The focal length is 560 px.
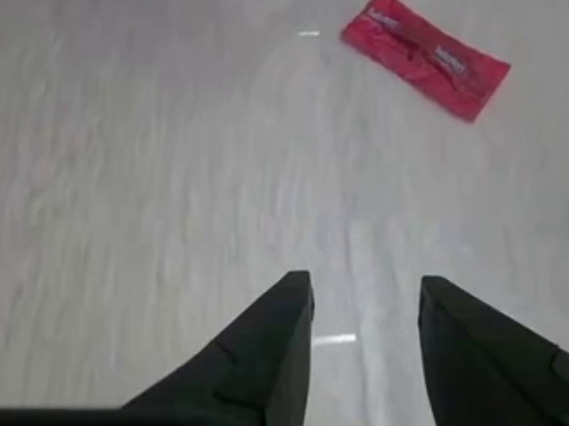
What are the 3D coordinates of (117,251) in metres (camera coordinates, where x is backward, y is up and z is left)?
(-0.318, -0.021, 0.093)

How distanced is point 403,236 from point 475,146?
8.4 centimetres

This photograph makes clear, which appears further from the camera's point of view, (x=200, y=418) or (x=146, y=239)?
(x=146, y=239)

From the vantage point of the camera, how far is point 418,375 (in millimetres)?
302

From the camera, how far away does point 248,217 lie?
0.331 meters

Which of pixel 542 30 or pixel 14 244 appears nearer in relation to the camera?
pixel 14 244

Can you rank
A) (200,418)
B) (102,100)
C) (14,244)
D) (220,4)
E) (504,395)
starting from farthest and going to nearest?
1. (220,4)
2. (102,100)
3. (14,244)
4. (504,395)
5. (200,418)

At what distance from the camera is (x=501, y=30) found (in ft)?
1.319

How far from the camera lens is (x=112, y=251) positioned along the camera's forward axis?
0.318m

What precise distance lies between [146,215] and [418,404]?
18.4 centimetres

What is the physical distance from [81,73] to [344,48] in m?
0.175

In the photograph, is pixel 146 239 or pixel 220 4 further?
pixel 220 4

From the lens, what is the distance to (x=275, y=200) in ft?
1.105

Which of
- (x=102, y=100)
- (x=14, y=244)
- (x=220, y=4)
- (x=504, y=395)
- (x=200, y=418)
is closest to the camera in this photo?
(x=200, y=418)

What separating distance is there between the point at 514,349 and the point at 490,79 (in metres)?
0.345

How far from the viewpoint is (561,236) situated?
340 millimetres

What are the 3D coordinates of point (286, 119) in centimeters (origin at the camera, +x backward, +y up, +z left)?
(-35.9, 6.0, -0.2)

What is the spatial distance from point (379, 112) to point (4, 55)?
0.244 metres

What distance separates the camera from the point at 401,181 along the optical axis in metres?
0.347

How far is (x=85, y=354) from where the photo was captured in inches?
11.63

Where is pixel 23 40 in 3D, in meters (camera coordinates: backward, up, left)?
(-0.368, 0.113, 0.169)

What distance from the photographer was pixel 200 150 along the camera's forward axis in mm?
346

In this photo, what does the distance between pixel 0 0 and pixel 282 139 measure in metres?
0.214
